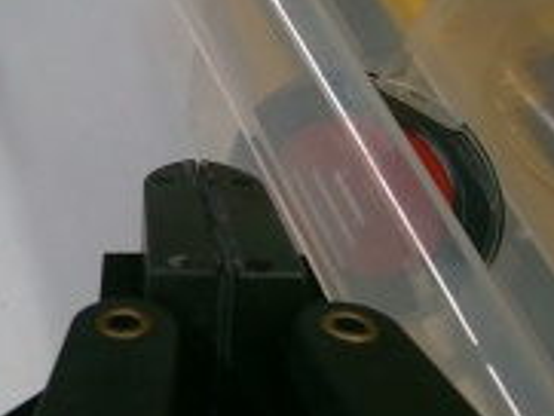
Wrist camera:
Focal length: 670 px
In terms of distance to the camera, which is greater: the surface at (29,240) or the surface at (423,377)? Format: JSON
Answer: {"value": "surface at (29,240)"}
camera to the surface at (172,111) longer than camera to the surface at (145,399)? Format: JSON
Answer: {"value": true}
In terms of depth, which comes first from the camera: the surface at (96,22) or the surface at (87,298)? Format: JSON
Answer: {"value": "surface at (87,298)"}
Compute the depth of the surface at (316,396) in camera coordinates. I need it in metres. Round it. Format: JSON
Answer: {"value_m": 0.07}
I'm wondering how far the surface at (316,396) is from the surface at (145,399). I need it in metres. Round it. Format: JSON
Answer: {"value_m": 0.02}
I need the actual distance from the surface at (423,377) to the surface at (87,298), not the on-screen one. I need it in metres. Round it. Format: JSON
Answer: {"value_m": 0.21}
